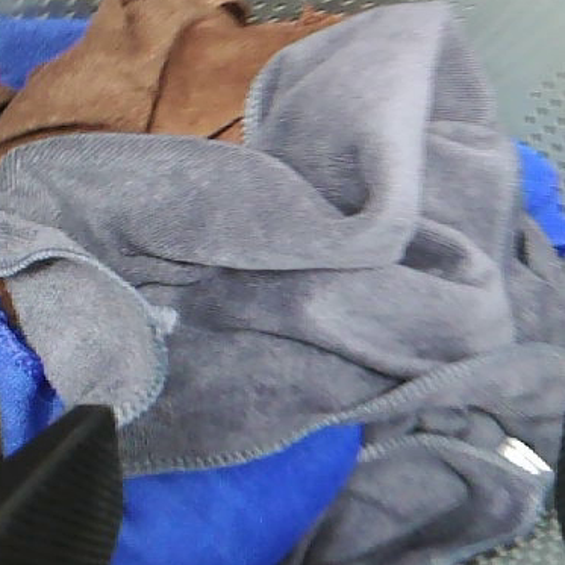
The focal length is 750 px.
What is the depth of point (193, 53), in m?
0.305
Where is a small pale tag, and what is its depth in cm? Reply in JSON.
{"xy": [523, 456], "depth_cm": 32.5}
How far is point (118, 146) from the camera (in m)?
0.263
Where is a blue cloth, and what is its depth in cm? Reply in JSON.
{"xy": [221, 521], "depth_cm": 25.6}
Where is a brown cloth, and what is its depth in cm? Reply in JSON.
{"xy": [115, 65], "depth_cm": 28.0}
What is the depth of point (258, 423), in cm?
27.2
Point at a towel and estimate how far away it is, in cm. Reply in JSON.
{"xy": [312, 277], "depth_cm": 27.1}
